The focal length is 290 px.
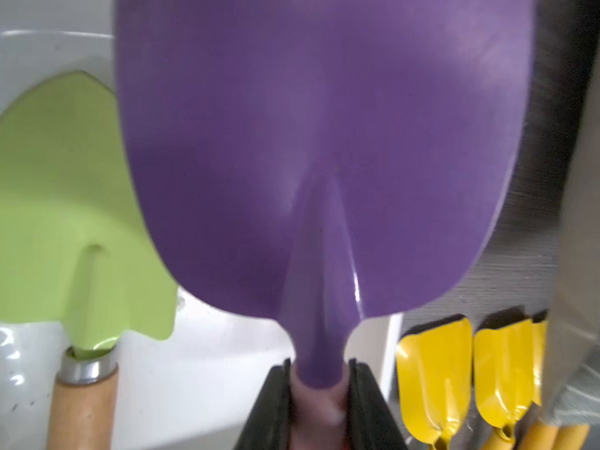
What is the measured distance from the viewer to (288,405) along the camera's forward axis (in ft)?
0.261

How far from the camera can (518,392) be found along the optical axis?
237 millimetres

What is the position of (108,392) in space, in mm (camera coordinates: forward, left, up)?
(127, 81, -67)

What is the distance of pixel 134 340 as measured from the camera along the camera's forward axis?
0.143m

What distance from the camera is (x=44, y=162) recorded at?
0.352ft

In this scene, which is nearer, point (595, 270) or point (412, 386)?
point (595, 270)

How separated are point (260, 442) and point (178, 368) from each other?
0.111m

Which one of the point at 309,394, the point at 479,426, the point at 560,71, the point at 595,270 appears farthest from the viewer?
the point at 479,426

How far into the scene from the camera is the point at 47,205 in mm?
111

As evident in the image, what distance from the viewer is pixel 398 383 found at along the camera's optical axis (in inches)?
8.41

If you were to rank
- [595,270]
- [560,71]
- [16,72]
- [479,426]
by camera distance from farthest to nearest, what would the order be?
[479,426] > [560,71] > [595,270] > [16,72]

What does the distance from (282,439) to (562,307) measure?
17.4cm

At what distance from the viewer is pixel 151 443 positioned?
164mm

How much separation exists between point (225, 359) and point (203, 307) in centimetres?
3.4

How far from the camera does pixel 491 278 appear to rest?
218mm

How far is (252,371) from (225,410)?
0.028 m

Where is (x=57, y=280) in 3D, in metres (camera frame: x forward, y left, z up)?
(0.119, 0.097, -0.021)

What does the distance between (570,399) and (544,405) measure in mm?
14

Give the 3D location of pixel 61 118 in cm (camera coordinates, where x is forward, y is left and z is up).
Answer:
(10.5, 8.5, 3.5)

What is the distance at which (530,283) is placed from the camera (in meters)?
0.237

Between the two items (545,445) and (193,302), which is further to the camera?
(545,445)

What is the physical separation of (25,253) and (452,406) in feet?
0.884

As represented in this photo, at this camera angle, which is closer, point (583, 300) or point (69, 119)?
point (69, 119)
